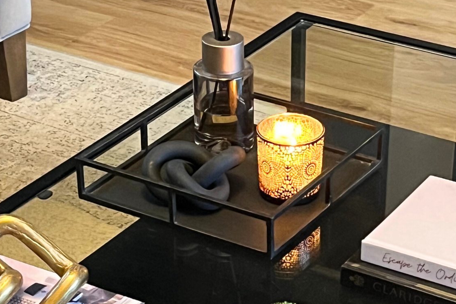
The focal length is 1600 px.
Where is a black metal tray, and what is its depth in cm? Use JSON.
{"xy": [245, 197], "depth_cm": 189.1}
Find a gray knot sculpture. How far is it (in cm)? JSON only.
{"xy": [191, 170], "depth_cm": 190.4}
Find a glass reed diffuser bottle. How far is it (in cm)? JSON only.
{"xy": [223, 94], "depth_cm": 193.8}
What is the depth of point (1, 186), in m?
2.568
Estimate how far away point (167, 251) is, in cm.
183.9
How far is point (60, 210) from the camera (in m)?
1.873
